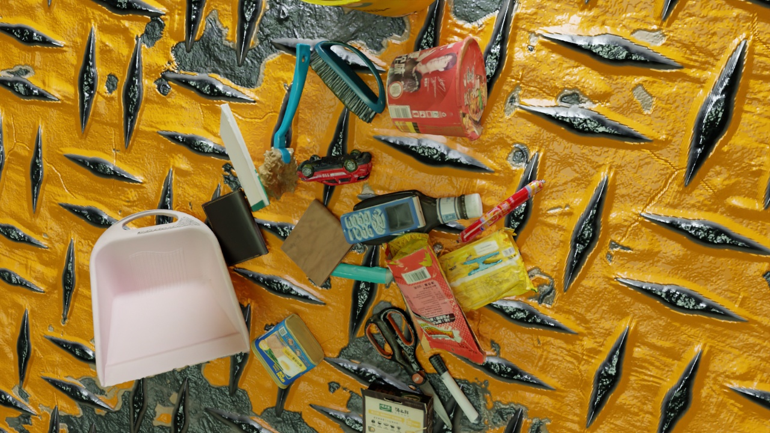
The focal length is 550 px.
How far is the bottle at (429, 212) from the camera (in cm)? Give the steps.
Opposite edges: (354, 242), (483, 210)
Real span ≈ 20.3 cm
Span in the image = sqrt((483 - 354)^2 + (242 - 210)^2) = 133 px
Distance from the camera = focal length * real span / span in the image = 550 * 20.3 / 133 = 83.9 cm
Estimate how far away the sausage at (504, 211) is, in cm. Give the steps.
Opposite edges: (459, 241), (543, 180)
Real span ≈ 15.2 cm
Span in the image = sqrt((543 - 459)^2 + (241 - 180)^2) = 104 px
Distance from the camera = focal length * real span / span in the image = 550 * 15.2 / 104 = 80.4 cm
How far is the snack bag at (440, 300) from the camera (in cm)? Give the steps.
Opposite edges: (412, 233), (475, 363)
Real span ≈ 21.8 cm
Span in the image = sqrt((475 - 412)^2 + (363 - 233)^2) = 144 px
Distance from the camera = focal length * real span / span in the image = 550 * 21.8 / 144 = 83.3 cm
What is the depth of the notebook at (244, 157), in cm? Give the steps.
Opposite edges: (220, 105), (263, 208)
Real span ≈ 17.1 cm
Span in the image = sqrt((263 - 220)^2 + (208 - 105)^2) = 112 px
Distance from the camera = focal length * real span / span in the image = 550 * 17.1 / 112 = 84.0 cm
